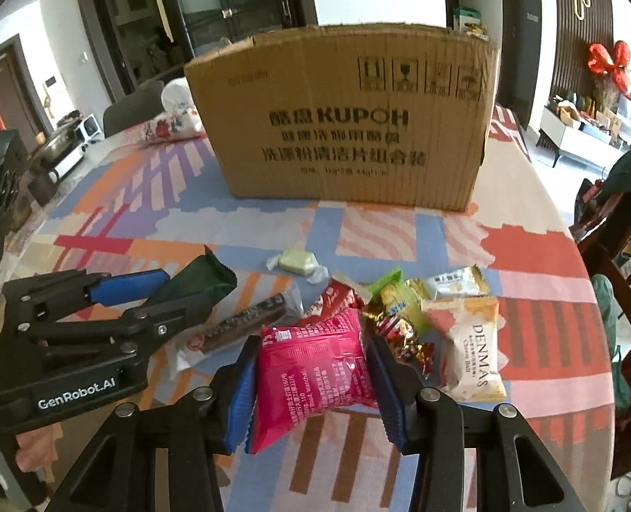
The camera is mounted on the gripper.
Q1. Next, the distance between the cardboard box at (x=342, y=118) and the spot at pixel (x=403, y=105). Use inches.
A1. Estimated: 1.7 inches.

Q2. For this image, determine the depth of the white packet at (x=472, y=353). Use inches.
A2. About 4.5 inches from the camera.

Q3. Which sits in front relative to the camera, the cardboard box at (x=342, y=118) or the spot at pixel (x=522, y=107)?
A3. Looks like the cardboard box at (x=342, y=118).

